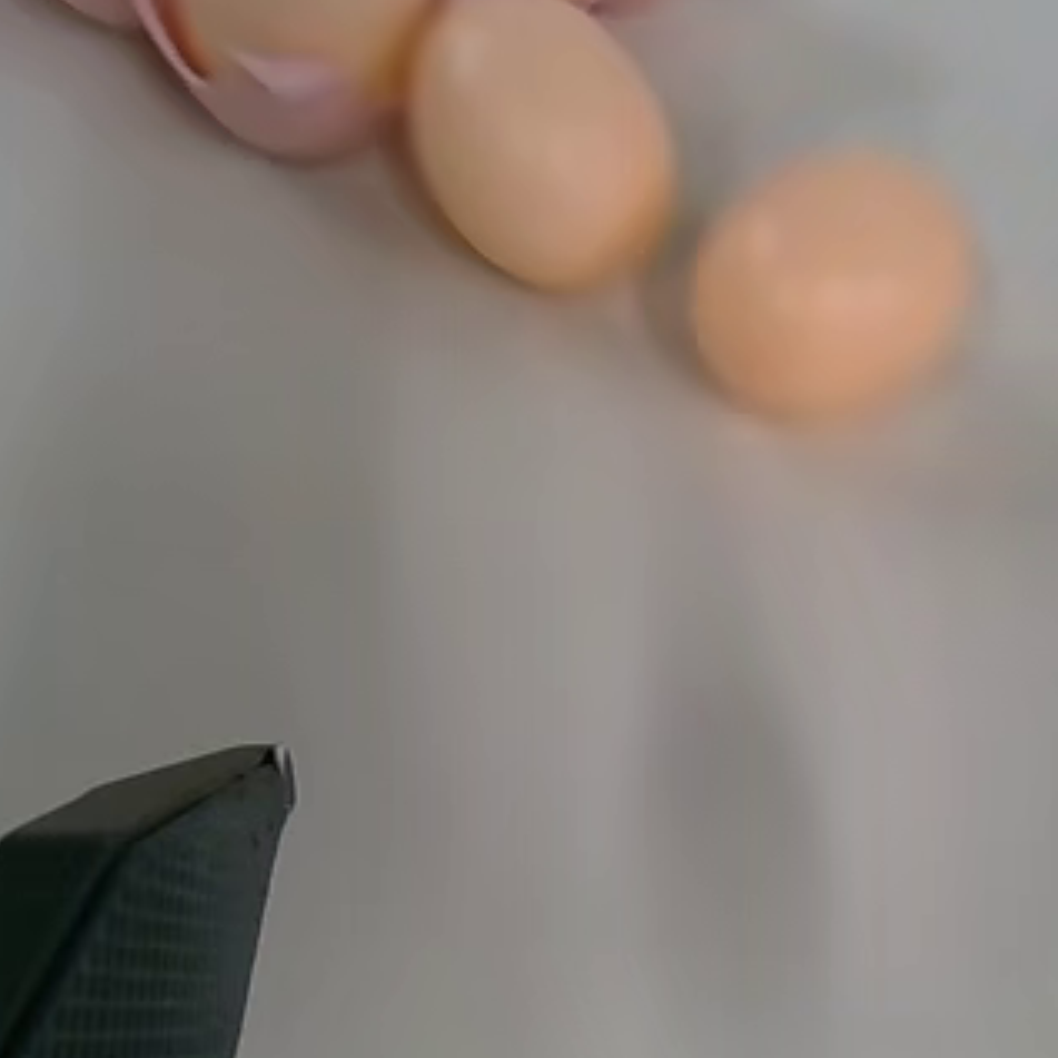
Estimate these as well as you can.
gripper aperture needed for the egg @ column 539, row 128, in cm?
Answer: 4.9 cm
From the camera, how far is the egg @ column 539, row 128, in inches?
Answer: 8.1 in
